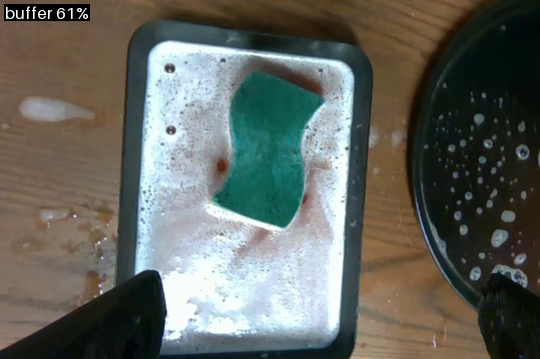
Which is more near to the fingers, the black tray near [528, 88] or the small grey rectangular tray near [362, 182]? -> The small grey rectangular tray is closer.
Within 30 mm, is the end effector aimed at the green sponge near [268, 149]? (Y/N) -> N
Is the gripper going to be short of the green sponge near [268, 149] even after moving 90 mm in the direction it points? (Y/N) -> Y
